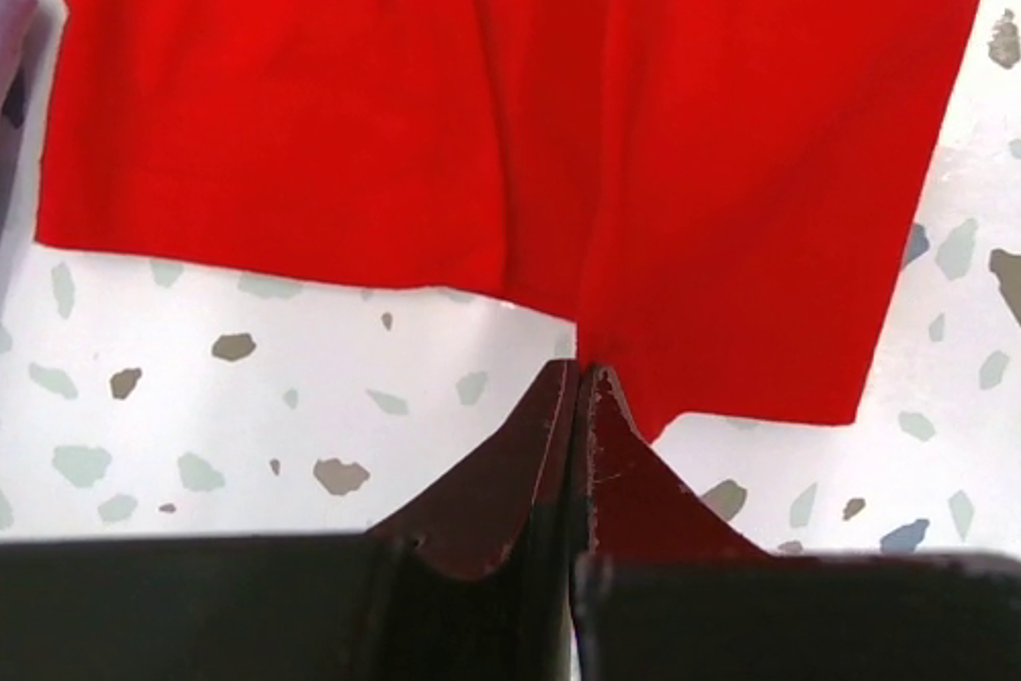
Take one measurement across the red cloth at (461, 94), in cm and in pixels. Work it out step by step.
Real size ≈ 23.6 cm
Opposite edges: (54, 94), (948, 94)
Size in the image = 948 − 54 = 894 px
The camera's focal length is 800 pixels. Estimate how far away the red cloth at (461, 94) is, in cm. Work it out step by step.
Depth = focal length × real size / size in the image = 800 × 23.6 / 894 = 21.1 cm
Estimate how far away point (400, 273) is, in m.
0.224
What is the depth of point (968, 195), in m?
0.214
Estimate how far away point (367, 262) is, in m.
0.224
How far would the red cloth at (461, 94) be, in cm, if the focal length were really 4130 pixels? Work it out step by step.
Depth = focal length × real size / size in the image = 4130 × 23.6 / 894 = 109.0 cm
